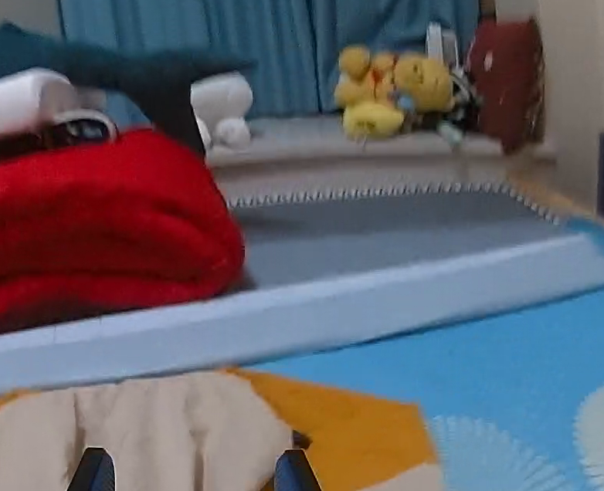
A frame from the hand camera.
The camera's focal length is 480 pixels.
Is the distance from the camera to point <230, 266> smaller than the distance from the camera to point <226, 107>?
Yes

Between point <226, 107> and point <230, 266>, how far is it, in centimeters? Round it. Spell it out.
Sixty-two centimetres

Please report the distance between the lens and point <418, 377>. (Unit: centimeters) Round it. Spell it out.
Fifty-four centimetres

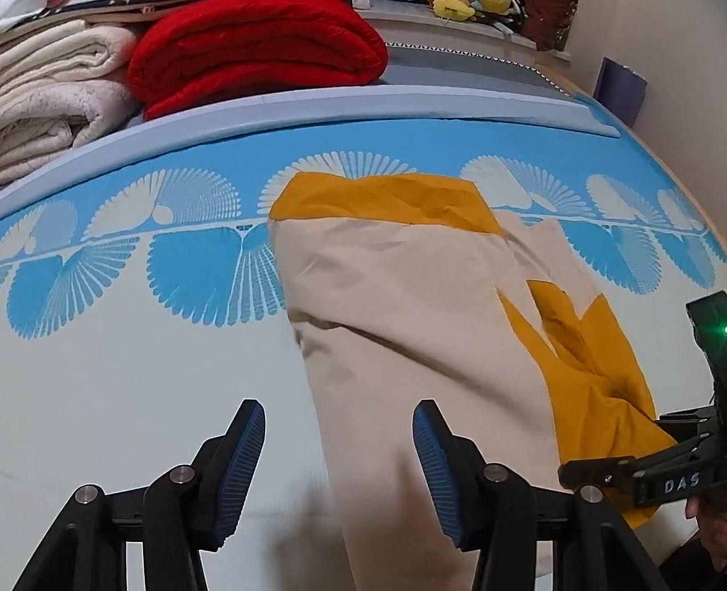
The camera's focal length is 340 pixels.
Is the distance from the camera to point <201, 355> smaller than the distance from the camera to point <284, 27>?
Yes

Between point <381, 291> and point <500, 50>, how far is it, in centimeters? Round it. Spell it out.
One hundred thirty-eight centimetres

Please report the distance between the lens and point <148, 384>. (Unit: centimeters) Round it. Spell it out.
Twenty-nine centimetres

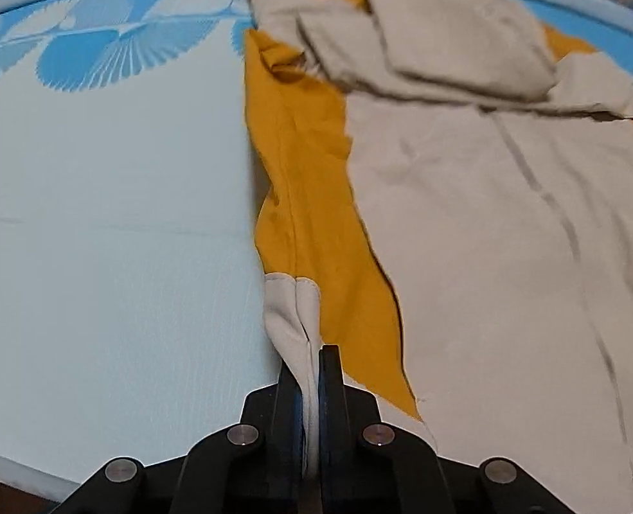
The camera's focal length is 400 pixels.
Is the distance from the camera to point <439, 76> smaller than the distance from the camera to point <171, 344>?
No

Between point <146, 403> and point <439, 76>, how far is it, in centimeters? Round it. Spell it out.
Forty-one centimetres

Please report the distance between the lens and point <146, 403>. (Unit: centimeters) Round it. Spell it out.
Twenty-four centimetres

